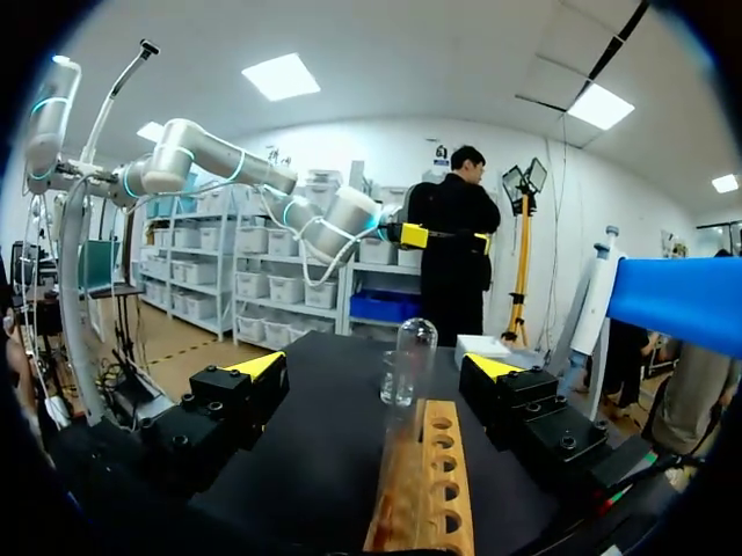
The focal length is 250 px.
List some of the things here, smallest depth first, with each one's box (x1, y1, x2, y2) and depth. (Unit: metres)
1. white box: [454, 335, 511, 371]; 0.488 m
2. blue plastic bin: [350, 291, 409, 323]; 1.850 m
3. white storage bin: [398, 249, 423, 269]; 1.868 m
4. white storage bin: [359, 239, 397, 265]; 1.943 m
5. white storage bin: [379, 186, 409, 206]; 1.953 m
6. white storage bin: [235, 226, 268, 254]; 2.045 m
7. white storage bin: [304, 280, 337, 309]; 2.047 m
8. white storage bin: [263, 320, 291, 349]; 2.054 m
9. white storage bin: [269, 276, 304, 303]; 2.064 m
10. white storage bin: [305, 183, 337, 210]; 2.065 m
11. white storage bin: [268, 229, 298, 256]; 2.079 m
12. white storage bin: [235, 272, 269, 299]; 2.085 m
13. white box: [237, 316, 265, 343]; 2.109 m
14. white storage bin: [173, 227, 201, 248]; 2.359 m
15. white storage bin: [170, 261, 187, 281]; 2.382 m
16. white storage bin: [186, 294, 217, 320]; 2.391 m
17. white storage bin: [172, 291, 189, 315]; 2.426 m
18. white storage bin: [181, 262, 217, 284]; 2.433 m

